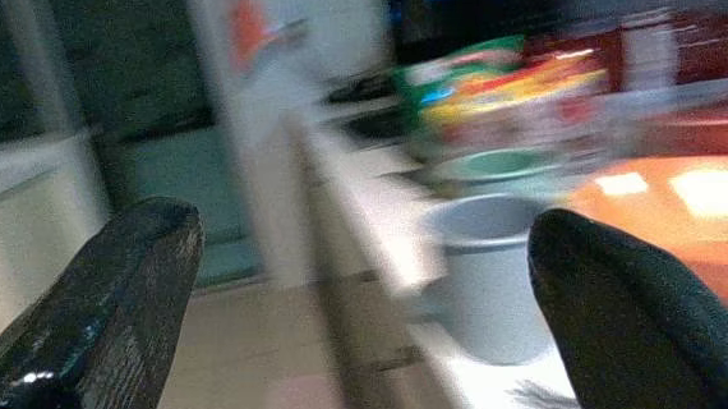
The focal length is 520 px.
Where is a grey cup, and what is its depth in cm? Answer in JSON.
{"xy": [492, 274], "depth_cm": 29.5}
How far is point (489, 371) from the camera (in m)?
0.28
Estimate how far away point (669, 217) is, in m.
0.36
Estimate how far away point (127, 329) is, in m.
0.07
